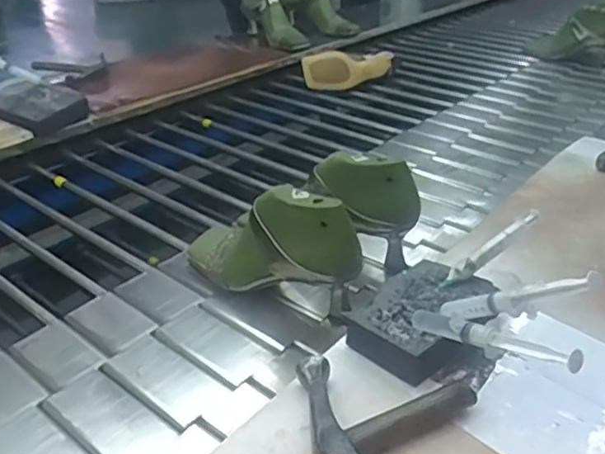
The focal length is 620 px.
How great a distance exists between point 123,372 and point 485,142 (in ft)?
2.485

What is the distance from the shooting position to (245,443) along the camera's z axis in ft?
1.521

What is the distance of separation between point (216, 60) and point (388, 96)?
1.626 ft

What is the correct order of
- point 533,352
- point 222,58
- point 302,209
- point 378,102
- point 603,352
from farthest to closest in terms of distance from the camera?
point 222,58, point 378,102, point 302,209, point 603,352, point 533,352

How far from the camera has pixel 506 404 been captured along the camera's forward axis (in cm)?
48.8

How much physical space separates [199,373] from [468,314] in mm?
269

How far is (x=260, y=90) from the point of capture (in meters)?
1.343

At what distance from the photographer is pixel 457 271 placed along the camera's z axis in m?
0.569

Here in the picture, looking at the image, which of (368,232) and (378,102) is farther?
(378,102)

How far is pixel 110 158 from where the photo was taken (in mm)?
1052

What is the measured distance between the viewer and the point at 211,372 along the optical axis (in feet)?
1.983

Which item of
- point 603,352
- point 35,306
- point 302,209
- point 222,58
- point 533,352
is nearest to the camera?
point 533,352

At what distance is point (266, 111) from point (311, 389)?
84.6cm

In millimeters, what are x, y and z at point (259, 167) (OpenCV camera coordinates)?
(-71, -98, 1016)

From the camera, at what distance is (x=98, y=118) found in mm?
1107

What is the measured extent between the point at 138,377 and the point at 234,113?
2.441ft

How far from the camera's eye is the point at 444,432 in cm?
45.8

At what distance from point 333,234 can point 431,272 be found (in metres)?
0.103

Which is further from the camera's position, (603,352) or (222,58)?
(222,58)

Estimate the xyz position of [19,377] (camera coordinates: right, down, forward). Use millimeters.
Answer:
(-270, 144, 597)

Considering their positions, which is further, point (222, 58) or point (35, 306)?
point (222, 58)

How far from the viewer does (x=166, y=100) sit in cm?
120.3

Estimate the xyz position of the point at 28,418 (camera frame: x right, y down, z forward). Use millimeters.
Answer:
(-242, 169, 552)
